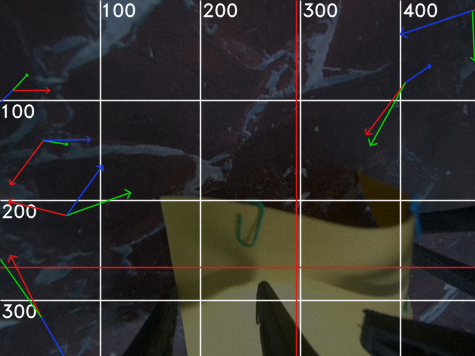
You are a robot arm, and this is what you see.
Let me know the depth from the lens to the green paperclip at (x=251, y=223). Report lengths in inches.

3.9

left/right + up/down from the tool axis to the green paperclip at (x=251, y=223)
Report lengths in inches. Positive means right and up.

0.6, 1.0

